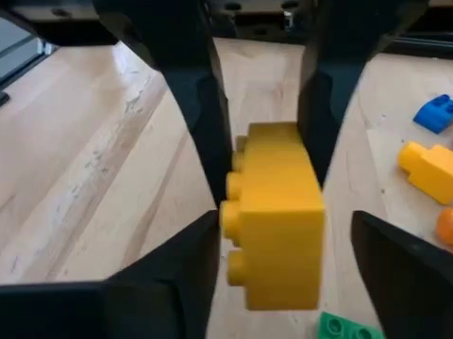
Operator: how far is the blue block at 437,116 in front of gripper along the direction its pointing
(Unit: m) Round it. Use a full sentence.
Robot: In the gripper's forward direction, the gap from the tips to the blue block at 437,116 measures 0.23 m.
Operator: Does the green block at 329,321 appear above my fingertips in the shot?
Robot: No.
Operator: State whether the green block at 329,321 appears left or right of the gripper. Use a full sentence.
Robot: Horizontally, the green block at 329,321 is offset from the gripper to the right.
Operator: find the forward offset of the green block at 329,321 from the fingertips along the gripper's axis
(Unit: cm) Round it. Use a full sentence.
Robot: The green block at 329,321 lies ahead of the gripper tips, along the gripper axis, by 3 cm.
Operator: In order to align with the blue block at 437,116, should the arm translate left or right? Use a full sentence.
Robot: Measured against the claw, the blue block at 437,116 lies right.
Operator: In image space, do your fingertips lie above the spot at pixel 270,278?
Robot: Yes.
